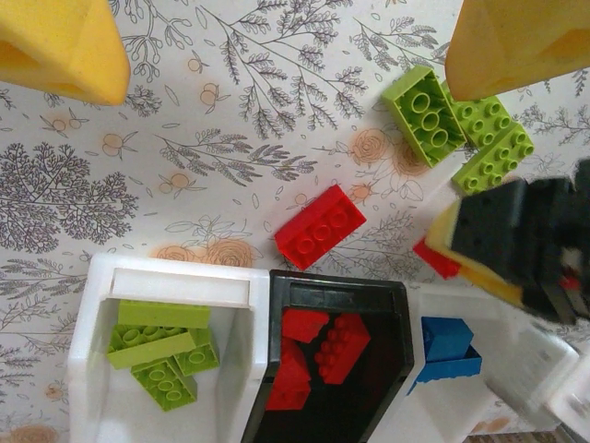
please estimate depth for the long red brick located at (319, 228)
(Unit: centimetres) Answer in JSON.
{"value_cm": 27.1}
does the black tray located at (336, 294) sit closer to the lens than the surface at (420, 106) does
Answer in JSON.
{"value": false}
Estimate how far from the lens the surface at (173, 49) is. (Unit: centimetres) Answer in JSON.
{"value_cm": 20.9}
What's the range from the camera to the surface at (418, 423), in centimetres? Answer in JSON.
{"value_cm": 39.2}
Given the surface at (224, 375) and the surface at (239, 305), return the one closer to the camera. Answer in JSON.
{"value": "surface at (239, 305)"}
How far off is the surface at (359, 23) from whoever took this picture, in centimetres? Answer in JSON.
{"value_cm": 22.4}
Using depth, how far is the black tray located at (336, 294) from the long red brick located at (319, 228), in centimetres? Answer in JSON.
{"value_cm": 5.6}
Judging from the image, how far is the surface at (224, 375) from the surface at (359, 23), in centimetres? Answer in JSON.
{"value_cm": 29.5}
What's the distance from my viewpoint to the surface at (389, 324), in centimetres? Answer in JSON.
{"value_cm": 30.3}
